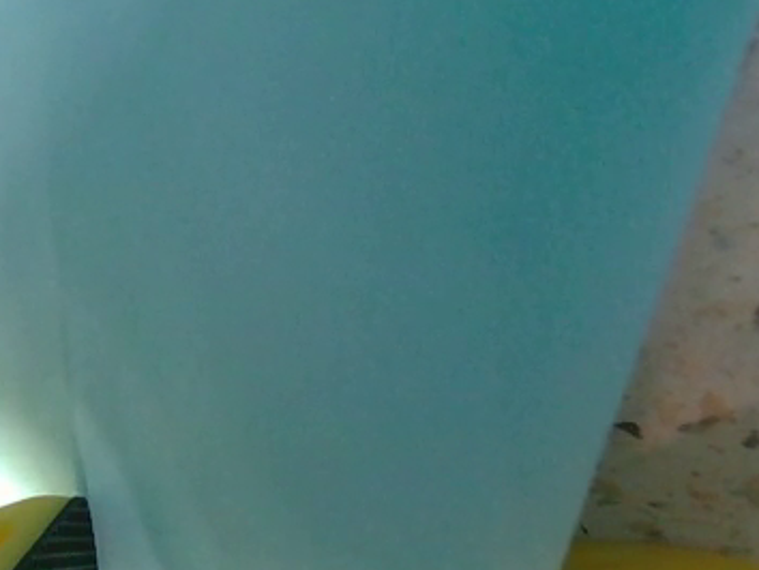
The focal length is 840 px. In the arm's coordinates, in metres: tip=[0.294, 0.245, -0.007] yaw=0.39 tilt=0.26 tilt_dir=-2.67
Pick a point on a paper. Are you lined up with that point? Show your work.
Paper: at (279, 129)
Spot straight below the gripper: (294, 536)
Error right in the image ≈ 0.000 m
Error up in the image ≈ 0.049 m
Image right, in the arm's axes = (cos(yaw), sin(yaw)) = (cos(0.39), sin(0.39)) = (0.925, 0.380)
Image up, in the arm's axes = (-sin(yaw), cos(yaw)) = (-0.380, 0.925)
Move = error right · image right + error up · image up = 0.000 · (0.925, 0.380) + 0.049 · (-0.380, 0.925) = (-0.019, 0.045) m
Target = tip + move = (0.294, 0.245) + (-0.019, 0.045) = (0.275, 0.290) m
Distance to move = √((-0.019)² + 0.045²) = 0.049 m
Lined up (within 0.02 m)? 0.049 ≥ 0.02, so no
